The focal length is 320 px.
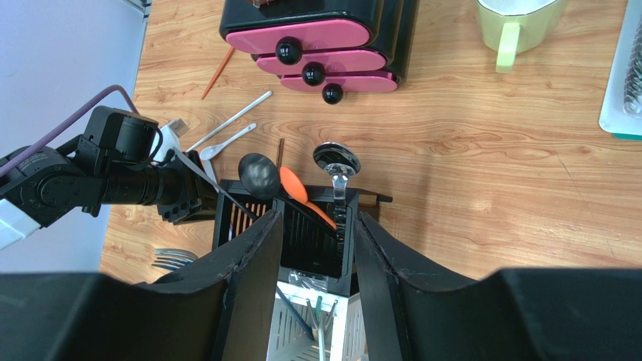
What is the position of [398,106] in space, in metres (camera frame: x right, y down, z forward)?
(0.115, -0.102, 0.450)

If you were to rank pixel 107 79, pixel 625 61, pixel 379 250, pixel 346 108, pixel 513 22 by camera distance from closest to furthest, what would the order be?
pixel 379 250
pixel 513 22
pixel 625 61
pixel 346 108
pixel 107 79

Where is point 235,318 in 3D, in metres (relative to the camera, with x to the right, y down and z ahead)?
(-0.018, 0.031, 0.072)

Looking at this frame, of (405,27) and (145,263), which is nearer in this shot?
(405,27)

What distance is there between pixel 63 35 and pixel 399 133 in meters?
0.738

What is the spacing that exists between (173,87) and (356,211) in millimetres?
550

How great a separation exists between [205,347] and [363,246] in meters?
0.064

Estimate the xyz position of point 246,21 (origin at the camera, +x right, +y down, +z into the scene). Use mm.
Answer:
(-77, -173, 352)

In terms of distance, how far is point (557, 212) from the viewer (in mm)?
351

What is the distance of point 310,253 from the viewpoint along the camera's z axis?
41.4 cm

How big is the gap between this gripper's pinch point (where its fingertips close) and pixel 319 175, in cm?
34.7

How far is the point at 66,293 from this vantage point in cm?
3.3

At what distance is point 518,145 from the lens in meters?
0.377

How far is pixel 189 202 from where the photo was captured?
0.472 metres

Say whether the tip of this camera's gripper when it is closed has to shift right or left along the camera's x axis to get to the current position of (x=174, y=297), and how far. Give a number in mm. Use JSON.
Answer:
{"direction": "left", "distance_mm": 19}

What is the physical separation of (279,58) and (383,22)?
0.118 meters

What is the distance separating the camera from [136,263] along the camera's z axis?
671mm

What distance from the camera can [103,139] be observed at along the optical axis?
0.367 meters

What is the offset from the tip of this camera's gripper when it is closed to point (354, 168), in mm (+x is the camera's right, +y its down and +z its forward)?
(34, -27, 135)

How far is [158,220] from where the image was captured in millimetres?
654

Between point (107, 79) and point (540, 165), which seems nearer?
point (540, 165)

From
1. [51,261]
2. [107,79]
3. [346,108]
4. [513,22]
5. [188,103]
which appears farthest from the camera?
[107,79]

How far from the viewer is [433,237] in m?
0.408

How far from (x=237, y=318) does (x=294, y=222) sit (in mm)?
313

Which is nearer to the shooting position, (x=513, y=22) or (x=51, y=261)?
(x=513, y=22)

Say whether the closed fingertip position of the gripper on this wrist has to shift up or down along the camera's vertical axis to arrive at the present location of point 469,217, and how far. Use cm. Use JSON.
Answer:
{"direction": "down", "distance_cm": 3.0}

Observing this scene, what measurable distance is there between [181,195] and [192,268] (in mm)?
428
